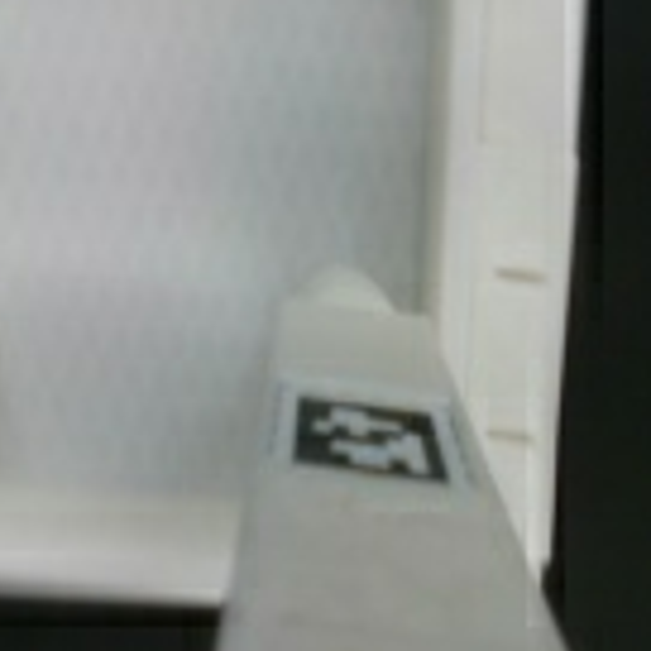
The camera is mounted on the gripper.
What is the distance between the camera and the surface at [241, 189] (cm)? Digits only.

18.7

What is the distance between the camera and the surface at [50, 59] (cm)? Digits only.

18.1

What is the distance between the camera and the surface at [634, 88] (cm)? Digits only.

19.3

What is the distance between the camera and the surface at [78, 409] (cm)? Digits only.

19.0

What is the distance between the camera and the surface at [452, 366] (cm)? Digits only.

16.9

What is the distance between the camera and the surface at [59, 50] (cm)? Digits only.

18.1

